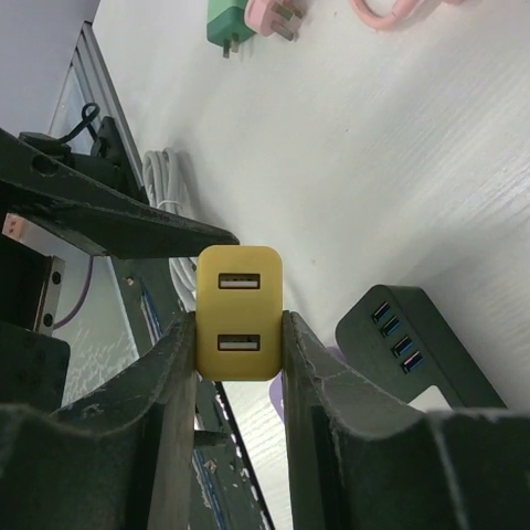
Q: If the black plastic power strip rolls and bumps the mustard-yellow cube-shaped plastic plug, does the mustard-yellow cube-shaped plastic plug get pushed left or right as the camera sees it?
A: left
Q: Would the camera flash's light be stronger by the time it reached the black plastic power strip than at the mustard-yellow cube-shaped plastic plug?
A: no
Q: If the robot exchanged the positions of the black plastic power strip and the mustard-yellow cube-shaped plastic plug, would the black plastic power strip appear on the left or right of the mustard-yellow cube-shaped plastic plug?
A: left
